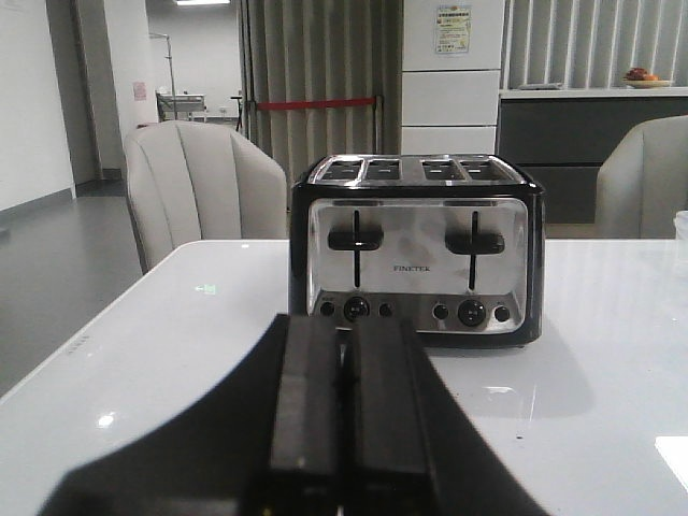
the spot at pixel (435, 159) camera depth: 0.689m
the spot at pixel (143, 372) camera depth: 0.524m
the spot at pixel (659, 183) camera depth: 1.610m
